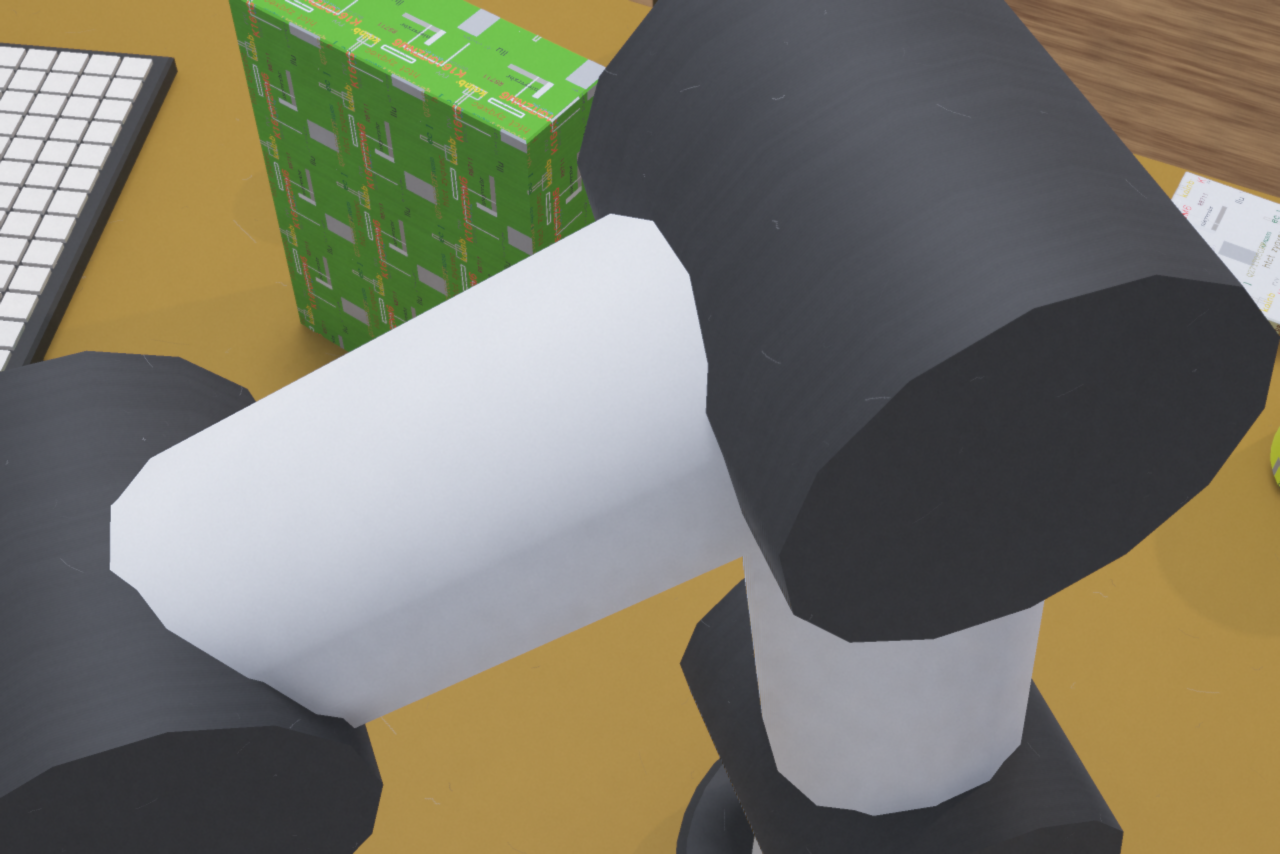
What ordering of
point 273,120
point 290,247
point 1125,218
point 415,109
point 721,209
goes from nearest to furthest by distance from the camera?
point 1125,218 < point 721,209 < point 415,109 < point 273,120 < point 290,247

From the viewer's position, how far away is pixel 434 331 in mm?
357

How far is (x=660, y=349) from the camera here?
1.069ft

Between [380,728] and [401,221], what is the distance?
219mm

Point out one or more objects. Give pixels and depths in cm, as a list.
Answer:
- box (410,150): 66.8 cm

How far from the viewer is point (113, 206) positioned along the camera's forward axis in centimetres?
88.2

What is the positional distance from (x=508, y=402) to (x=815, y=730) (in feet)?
0.546

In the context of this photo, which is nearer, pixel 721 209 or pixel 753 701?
pixel 721 209

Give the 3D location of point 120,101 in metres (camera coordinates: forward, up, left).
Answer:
(0.916, 0.184, 0.294)

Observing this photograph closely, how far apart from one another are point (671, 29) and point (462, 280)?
380 mm

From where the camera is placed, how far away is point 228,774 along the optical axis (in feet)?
1.205

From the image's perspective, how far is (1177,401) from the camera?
1.030 ft

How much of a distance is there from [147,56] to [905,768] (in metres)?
0.685

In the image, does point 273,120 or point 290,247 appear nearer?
point 273,120

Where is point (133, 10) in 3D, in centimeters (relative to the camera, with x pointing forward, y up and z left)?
(99.6, 25.6, 31.1)

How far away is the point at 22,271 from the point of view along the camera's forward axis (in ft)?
2.727

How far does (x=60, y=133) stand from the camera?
2.948 feet

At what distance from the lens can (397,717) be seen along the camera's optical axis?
691mm
